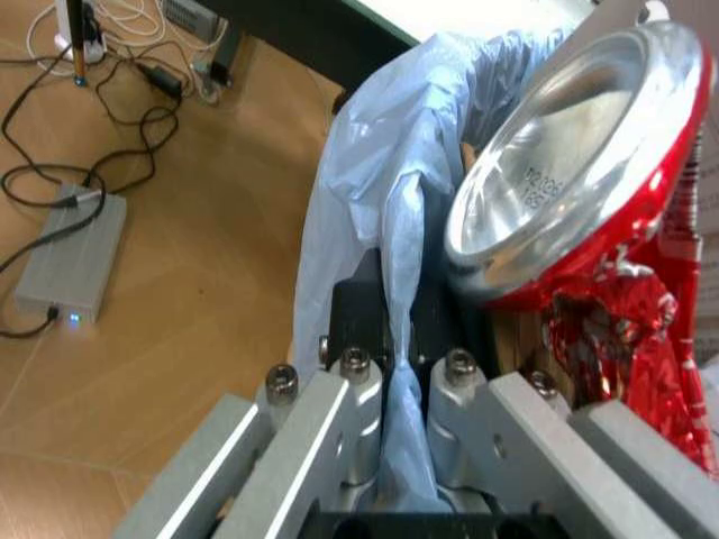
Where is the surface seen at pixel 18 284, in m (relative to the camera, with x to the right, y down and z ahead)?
(-0.714, 0.018, 0.759)

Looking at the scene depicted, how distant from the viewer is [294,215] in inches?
47.56

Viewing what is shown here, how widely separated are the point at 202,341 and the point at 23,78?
0.771m

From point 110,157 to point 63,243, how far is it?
27.7 cm

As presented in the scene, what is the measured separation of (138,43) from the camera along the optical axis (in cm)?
125.0

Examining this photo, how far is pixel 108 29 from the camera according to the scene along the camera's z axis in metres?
1.217

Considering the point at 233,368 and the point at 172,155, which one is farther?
the point at 172,155

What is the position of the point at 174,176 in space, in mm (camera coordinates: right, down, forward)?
(-537, -212, 1064)

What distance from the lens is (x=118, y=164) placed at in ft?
3.287

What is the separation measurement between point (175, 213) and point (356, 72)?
0.926 metres

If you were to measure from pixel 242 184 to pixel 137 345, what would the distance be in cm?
50.4

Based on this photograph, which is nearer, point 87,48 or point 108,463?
point 108,463

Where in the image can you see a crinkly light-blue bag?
(372, 179)

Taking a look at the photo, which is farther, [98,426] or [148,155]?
[148,155]

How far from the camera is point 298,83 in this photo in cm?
157.5

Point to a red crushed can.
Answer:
(584, 191)

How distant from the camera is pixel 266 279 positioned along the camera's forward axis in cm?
104.3

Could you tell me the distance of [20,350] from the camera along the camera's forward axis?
0.712m

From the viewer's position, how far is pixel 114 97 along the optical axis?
1.100 metres
